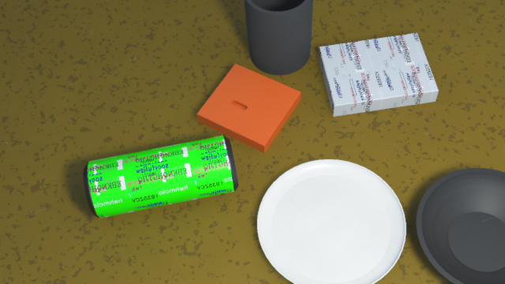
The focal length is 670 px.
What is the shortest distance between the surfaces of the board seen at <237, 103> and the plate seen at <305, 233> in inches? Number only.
1.3
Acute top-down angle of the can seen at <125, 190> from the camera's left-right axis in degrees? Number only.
11
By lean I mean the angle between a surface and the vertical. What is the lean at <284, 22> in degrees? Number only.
0
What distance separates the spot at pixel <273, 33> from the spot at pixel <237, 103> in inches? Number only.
3.1
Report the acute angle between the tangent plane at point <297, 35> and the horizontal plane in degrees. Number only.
90
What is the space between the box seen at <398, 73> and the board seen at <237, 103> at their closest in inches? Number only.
1.1
